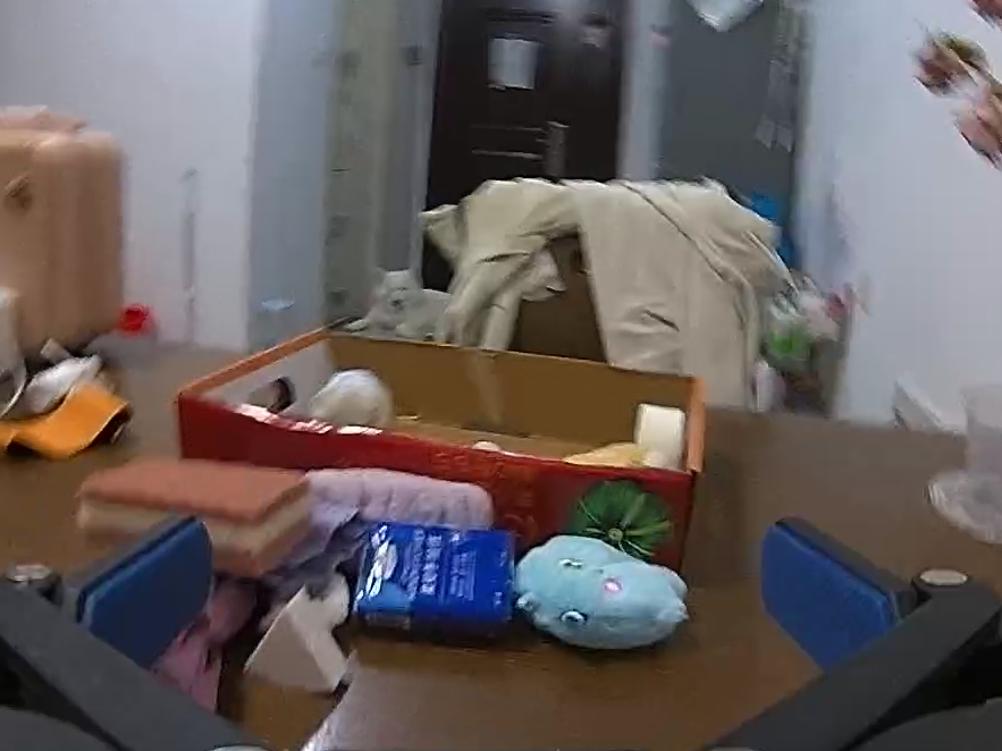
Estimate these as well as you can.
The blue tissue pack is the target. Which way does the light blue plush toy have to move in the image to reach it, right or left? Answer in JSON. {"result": "left"}
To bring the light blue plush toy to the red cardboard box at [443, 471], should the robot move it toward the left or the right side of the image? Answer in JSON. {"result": "left"}
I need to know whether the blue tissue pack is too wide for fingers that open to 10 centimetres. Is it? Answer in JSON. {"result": false}
